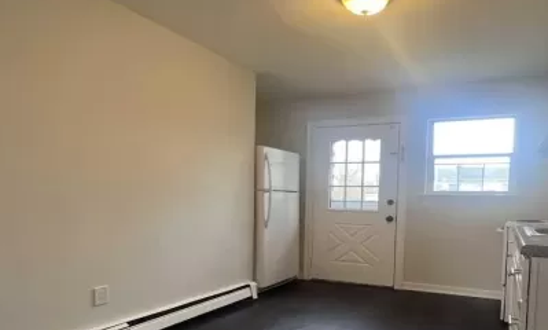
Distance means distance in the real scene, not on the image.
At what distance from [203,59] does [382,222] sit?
250 centimetres

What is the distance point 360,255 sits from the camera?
488cm

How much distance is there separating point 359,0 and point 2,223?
7.55ft

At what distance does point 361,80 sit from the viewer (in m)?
4.56

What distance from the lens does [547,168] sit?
12.9ft

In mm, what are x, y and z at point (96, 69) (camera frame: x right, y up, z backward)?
(-1080, 576, -3015)

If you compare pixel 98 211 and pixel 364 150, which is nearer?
pixel 98 211

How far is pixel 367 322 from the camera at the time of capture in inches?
134

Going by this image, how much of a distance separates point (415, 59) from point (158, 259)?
2.69 m

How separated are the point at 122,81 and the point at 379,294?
3.05 m

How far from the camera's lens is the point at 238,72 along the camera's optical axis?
431 centimetres

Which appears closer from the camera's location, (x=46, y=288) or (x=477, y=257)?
(x=46, y=288)

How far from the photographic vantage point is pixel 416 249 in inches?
179

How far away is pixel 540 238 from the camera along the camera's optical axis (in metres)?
1.70

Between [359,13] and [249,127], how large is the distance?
1943mm

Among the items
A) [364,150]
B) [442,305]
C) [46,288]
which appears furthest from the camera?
[364,150]

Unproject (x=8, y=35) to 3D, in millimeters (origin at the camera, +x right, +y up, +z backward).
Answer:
(-1347, 651, -2584)

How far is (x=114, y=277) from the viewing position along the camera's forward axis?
3056 mm

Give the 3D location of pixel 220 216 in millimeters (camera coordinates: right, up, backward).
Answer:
(-460, -485, -4047)

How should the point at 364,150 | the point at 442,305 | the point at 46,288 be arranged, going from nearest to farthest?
the point at 46,288 < the point at 442,305 < the point at 364,150

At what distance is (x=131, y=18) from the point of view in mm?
3254

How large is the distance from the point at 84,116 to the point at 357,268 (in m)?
3.26

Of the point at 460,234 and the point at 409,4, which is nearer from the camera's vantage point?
the point at 409,4
